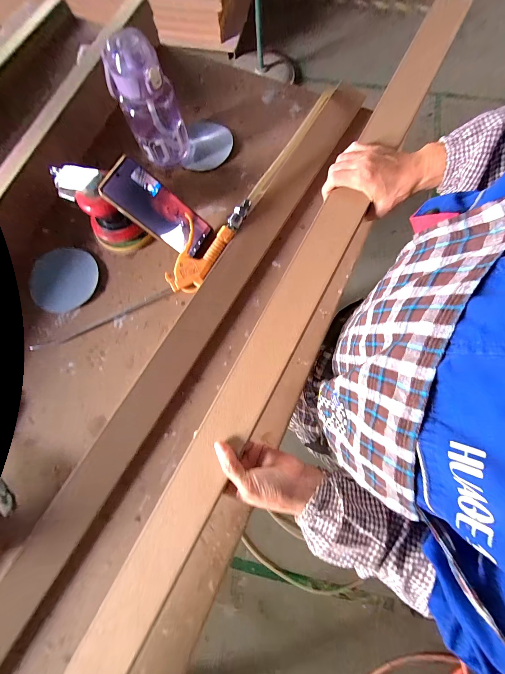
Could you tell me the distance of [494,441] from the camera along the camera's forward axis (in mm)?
147

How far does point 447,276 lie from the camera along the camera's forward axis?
18.6 cm

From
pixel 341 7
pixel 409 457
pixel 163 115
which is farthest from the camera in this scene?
pixel 341 7

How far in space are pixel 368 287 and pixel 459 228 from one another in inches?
38.10

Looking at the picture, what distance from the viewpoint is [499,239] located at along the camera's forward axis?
0.166 meters

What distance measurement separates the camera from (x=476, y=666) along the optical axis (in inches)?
8.70

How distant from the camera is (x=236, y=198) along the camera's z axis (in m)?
0.476

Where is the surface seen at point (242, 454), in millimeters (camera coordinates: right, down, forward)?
(-12, 150, 324)

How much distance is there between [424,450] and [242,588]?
4.583 ft

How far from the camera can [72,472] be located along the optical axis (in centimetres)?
36.4

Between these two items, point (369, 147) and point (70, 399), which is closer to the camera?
point (369, 147)

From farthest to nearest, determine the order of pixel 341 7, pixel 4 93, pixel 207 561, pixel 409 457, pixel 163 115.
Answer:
pixel 341 7, pixel 4 93, pixel 163 115, pixel 207 561, pixel 409 457

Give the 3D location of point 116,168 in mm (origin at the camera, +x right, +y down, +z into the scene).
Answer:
(-203, -252, 381)

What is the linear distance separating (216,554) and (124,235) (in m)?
0.504

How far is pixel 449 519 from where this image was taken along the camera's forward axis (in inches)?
6.61

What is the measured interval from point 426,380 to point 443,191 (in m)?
0.312

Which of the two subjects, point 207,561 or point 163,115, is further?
point 163,115

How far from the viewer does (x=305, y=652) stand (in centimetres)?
110.0

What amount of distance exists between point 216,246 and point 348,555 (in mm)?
430

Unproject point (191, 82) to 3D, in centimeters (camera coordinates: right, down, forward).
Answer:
(-12.0, -49.9, 50.1)

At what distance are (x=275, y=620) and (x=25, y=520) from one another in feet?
4.418

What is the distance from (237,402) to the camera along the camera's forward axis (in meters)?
0.313

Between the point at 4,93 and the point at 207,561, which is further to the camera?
the point at 4,93
